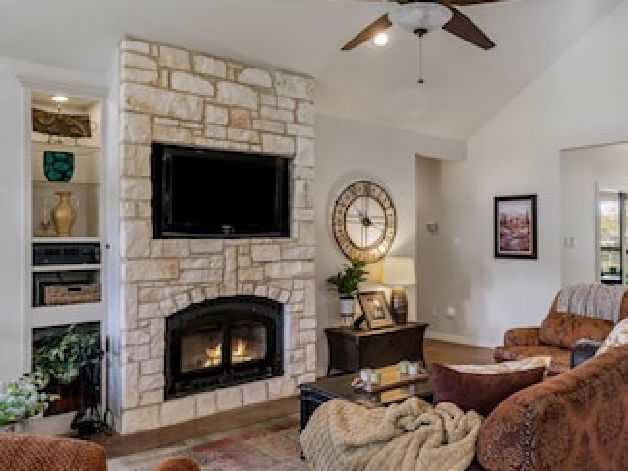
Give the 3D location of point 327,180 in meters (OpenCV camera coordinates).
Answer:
(0.16, -0.56, 6.00)

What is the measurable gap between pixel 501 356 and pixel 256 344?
2.11 metres

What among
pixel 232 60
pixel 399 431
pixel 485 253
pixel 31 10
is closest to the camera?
pixel 399 431

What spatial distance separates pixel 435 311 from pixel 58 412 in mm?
4861

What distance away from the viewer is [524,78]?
6.44m

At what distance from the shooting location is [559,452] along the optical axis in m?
1.78

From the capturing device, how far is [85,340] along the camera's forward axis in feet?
15.3

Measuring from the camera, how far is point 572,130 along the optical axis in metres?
6.20

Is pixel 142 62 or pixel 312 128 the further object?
pixel 312 128

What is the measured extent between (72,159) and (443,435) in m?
3.97

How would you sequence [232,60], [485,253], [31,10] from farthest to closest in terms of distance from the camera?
[485,253] > [232,60] > [31,10]

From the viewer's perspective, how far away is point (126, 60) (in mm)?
4461

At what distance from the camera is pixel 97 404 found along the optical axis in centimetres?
470

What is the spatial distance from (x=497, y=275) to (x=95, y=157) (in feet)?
15.5

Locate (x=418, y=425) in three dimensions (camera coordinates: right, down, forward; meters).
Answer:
(0.39, 0.70, 2.13)

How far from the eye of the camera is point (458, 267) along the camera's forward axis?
25.0ft

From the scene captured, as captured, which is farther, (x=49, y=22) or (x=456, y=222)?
(x=456, y=222)

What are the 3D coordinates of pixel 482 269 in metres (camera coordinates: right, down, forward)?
(2.19, 0.44, 7.31)

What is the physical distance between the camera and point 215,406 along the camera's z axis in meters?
4.88

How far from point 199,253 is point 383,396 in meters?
2.12

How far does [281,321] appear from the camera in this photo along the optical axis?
17.3 feet

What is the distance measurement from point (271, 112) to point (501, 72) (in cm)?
269
